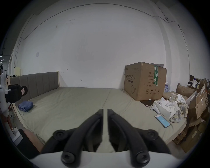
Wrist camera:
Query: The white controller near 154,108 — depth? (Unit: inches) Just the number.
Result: 18
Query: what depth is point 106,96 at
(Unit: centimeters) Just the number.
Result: 83
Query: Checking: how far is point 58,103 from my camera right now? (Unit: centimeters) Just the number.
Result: 53
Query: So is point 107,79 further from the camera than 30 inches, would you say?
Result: yes
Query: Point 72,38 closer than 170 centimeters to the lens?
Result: yes
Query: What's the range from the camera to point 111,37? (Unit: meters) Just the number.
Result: 1.09
